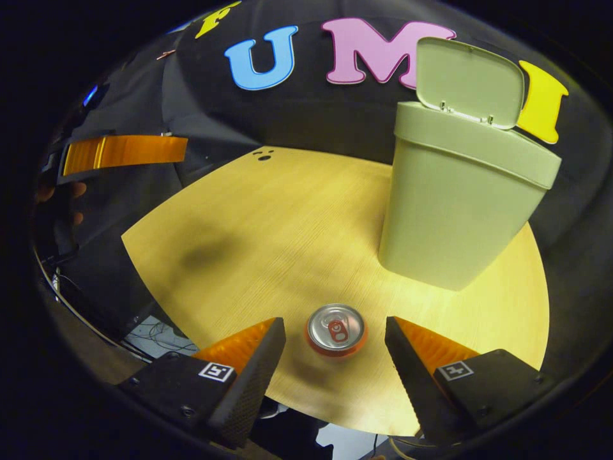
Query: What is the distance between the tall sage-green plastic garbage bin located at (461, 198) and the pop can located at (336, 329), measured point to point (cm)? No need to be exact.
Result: 19
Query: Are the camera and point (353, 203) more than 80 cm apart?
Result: no
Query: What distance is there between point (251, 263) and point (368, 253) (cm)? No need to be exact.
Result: 21
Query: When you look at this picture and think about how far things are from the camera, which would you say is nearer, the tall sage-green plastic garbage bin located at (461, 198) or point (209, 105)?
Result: tall sage-green plastic garbage bin located at (461, 198)
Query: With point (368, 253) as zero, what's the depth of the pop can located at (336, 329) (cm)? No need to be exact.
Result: -20
